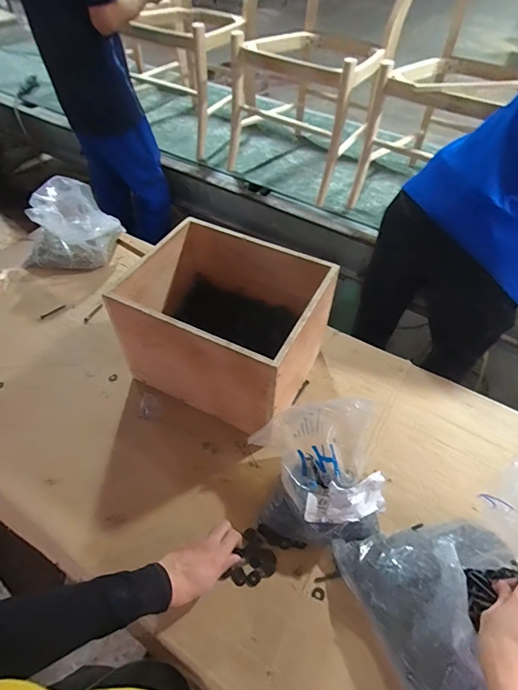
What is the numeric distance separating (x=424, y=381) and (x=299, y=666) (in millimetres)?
549

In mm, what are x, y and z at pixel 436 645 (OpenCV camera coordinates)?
(214, 362, 481)

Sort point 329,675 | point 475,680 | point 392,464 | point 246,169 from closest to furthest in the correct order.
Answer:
point 475,680, point 329,675, point 392,464, point 246,169

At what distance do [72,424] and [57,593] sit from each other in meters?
0.370

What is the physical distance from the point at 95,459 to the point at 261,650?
41.6 centimetres

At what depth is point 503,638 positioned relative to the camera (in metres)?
0.430

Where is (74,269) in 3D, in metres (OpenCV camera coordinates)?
(-0.494, -0.201, 1.069)

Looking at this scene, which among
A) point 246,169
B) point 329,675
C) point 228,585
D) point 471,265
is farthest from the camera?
point 246,169

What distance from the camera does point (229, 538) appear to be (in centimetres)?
58.9

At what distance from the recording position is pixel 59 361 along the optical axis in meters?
0.885

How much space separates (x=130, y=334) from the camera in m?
0.707

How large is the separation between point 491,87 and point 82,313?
137.5cm

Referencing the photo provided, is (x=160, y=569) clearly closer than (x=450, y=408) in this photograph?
Yes

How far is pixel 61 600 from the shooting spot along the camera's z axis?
1.492 ft

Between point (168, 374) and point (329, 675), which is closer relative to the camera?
point (329, 675)

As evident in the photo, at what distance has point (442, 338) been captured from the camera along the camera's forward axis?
1094mm

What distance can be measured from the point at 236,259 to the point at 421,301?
54.9cm

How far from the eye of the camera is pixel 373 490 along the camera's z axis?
606 millimetres

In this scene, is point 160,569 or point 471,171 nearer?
point 160,569

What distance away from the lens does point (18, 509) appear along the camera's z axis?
0.683 m

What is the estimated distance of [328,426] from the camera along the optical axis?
0.627 meters

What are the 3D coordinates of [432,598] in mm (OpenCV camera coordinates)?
(221, 325, 510)

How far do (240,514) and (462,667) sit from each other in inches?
13.64
